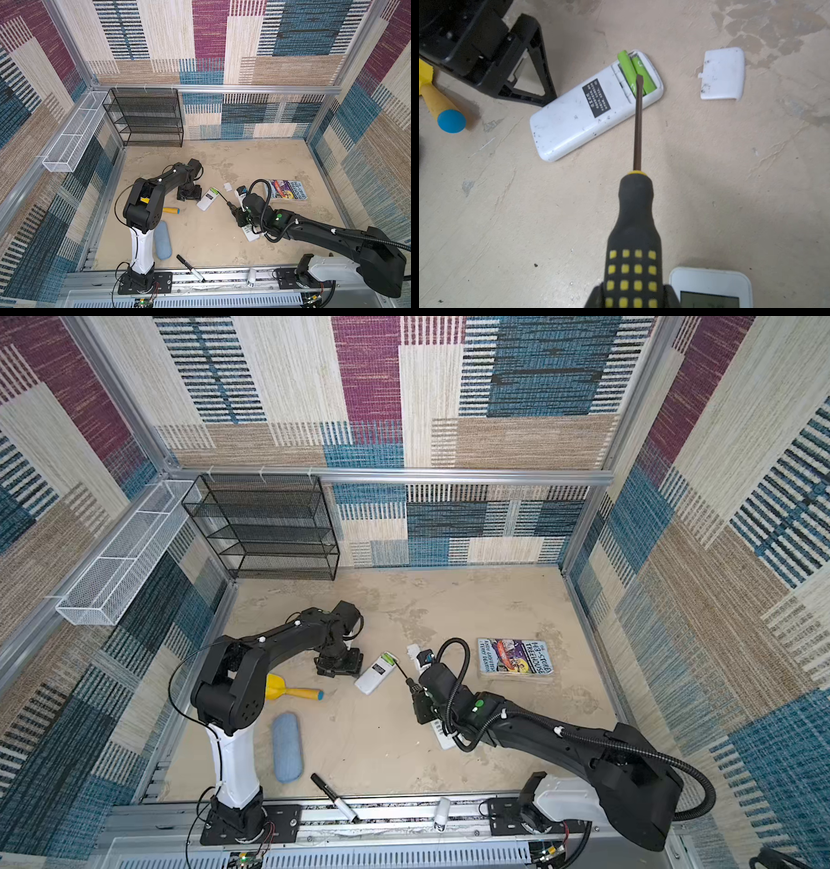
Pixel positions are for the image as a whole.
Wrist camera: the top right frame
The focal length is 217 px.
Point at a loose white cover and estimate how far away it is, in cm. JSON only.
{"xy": [723, 74], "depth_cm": 19.4}
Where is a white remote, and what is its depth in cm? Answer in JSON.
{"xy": [590, 112], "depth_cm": 20.3}
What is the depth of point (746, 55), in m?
0.199
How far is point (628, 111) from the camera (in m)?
0.199
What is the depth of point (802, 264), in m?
0.152
